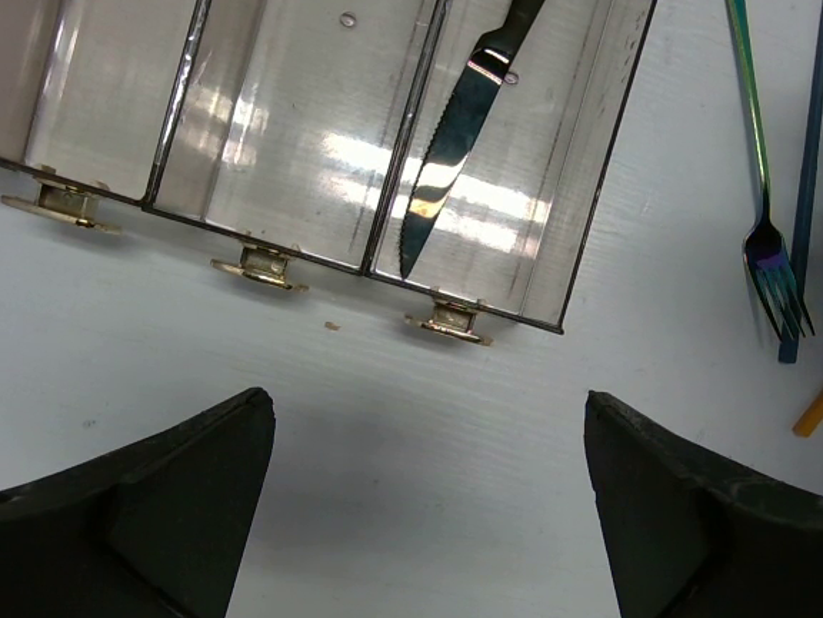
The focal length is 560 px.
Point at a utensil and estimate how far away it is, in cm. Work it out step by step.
Location: (493, 55)
Endpoints: (442, 118), (478, 136)
Span in pixels = √((478 − 442)² + (136 − 118)²) = 40 px
Real span ≈ 1.9 cm
Distance from the camera = focal length × real span / span in pixels = 560 × 1.9 / 40 = 26.6 cm
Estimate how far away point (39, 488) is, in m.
0.083
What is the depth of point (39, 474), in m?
0.260
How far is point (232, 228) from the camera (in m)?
0.258
